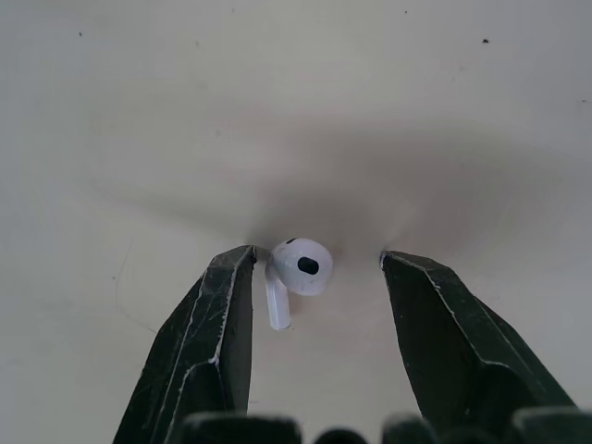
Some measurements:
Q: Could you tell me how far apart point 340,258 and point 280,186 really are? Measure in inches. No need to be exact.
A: 1 in
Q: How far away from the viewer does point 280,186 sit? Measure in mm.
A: 103 mm
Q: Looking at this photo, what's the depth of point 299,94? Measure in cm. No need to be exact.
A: 10 cm
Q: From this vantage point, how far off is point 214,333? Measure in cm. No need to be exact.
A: 6 cm
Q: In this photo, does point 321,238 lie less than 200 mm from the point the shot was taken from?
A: Yes
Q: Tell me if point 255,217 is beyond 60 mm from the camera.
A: Yes
